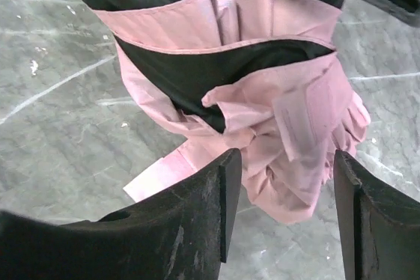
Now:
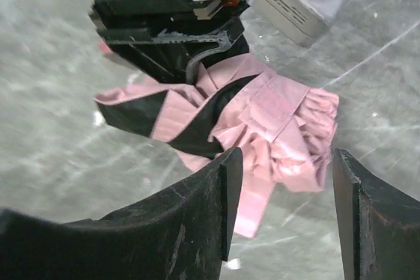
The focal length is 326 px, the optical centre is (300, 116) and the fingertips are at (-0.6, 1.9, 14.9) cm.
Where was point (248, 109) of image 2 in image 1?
[291, 97]
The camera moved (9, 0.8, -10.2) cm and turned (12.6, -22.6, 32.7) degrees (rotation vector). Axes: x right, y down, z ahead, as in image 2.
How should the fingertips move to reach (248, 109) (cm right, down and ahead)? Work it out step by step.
Same point in image 1: (291, 97)
Lens distortion: small
Without the rotation = (291, 97) rotated by (-12.6, 22.6, -32.7) degrees = (430, 137)
Parallax in x = 430 - 248 = 182 px
Pixels from centre = 430 - 300 = 130 px
Depth = (focal length * move right - pixels from centre * move ahead) / parallax = (326 * 9 - 130 * (-10.2)) / 182 = (2934 - (-1326)) / 182 = 4260 / 182 = 23.4 cm
Right of the camera = (x - centre x) * depth / focal length = (248 - 300) * 23.4 / 326 = -3.7 cm
Down from the camera = (y - centre y) * depth / focal length = (109 - 116) * 23.4 / 326 = -0.5 cm
Offset = (right, down, depth) - fingertips = (-3.7, -0.5, 23.4) - (-0.6, 1.9, 14.9) = (-3.1, -2.4, 8.5) cm
Between the fingers? no
